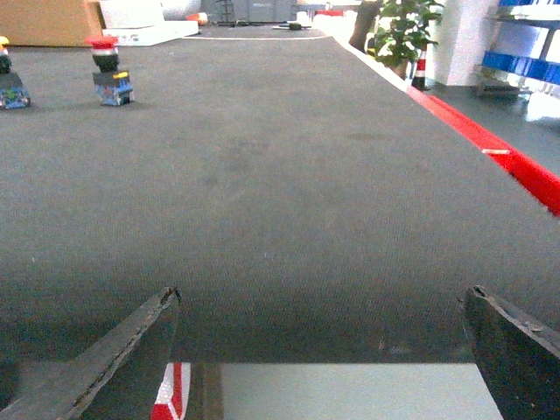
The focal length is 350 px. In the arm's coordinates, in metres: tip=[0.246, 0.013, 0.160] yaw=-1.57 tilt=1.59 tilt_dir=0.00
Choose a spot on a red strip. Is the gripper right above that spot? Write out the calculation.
Red strip: at (541, 183)
Where the gripper would land: (310, 400)
Error right in the image ≈ 0.204 m
Error up in the image ≈ 0.198 m
Image right, in the arm's axes = (cos(yaw), sin(yaw)) = (cos(-1.57), sin(-1.57)) = (0.001, -1.000)
Image up, in the arm's axes = (-sin(yaw), cos(yaw)) = (1.000, 0.001)
Move = error right × image right + error up × image up = 0.204 × (0.001, -1.000) + 0.198 × (1.000, 0.001) = (0.198, -0.204) m
New position = tip + move = (0.246, 0.013) + (0.198, -0.204) = (0.444, -0.191) m
Length of the move = √(0.198² + (-0.204)²) = 0.284 m
Lined up (within 0.02 m)? 0.284 ≥ 0.02, so no
